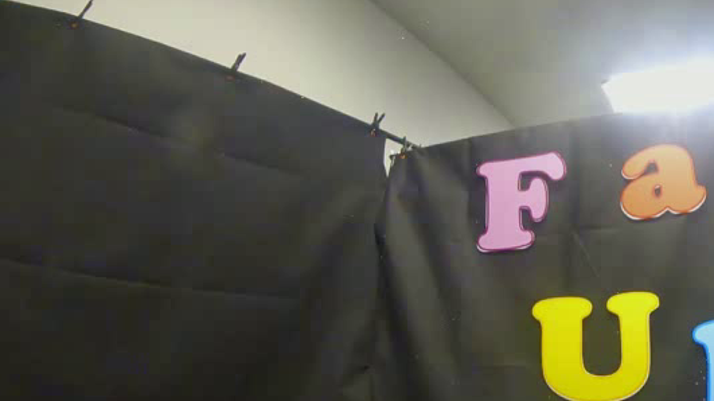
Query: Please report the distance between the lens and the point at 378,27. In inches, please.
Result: 79.2 inches.
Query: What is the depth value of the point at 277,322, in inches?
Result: 41.9 inches.
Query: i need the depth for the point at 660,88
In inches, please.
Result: 102.4 inches.
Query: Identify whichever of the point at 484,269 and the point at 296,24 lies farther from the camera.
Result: The point at 296,24.
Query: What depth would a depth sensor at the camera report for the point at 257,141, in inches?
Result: 46.7 inches.
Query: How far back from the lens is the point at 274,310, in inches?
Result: 42.1 inches.
